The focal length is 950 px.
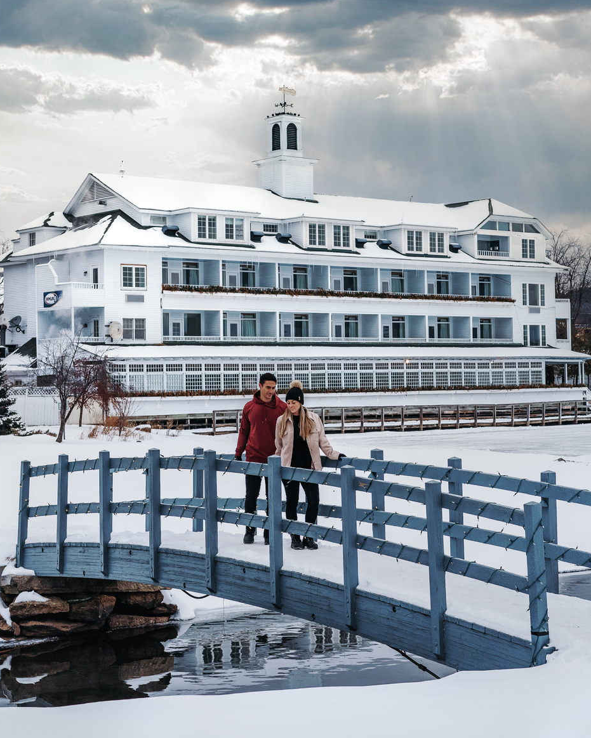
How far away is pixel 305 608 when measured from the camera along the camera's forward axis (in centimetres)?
973

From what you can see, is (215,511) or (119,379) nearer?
(215,511)

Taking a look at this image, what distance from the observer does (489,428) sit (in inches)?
2001

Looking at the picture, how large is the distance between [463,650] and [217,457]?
13.9 feet

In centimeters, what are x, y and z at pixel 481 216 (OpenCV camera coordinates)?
(1285, -1053, 6562)

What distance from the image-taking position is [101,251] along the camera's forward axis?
49397 millimetres

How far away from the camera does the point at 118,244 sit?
49.2m

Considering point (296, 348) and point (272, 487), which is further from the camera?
point (296, 348)

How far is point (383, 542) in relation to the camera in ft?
28.9

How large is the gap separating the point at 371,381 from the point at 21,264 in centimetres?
2150

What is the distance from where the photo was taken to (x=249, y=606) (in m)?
15.8

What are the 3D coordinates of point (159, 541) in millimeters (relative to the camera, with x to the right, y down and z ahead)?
(-1680, 2135, 11731)

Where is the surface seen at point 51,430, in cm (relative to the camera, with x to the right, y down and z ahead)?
(-996, 251, 3859)

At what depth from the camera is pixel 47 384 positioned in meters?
44.2

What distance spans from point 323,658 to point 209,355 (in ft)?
123

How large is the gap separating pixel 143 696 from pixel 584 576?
871 cm

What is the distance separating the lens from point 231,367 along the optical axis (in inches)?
1979

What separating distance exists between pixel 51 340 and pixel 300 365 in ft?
44.7

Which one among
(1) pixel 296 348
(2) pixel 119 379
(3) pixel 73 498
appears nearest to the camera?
(3) pixel 73 498

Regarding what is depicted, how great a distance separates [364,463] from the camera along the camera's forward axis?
11.1 metres

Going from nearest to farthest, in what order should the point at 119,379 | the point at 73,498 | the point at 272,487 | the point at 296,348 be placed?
the point at 272,487, the point at 73,498, the point at 119,379, the point at 296,348

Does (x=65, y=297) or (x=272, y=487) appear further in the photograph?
(x=65, y=297)

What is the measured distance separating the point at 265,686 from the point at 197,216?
4430cm
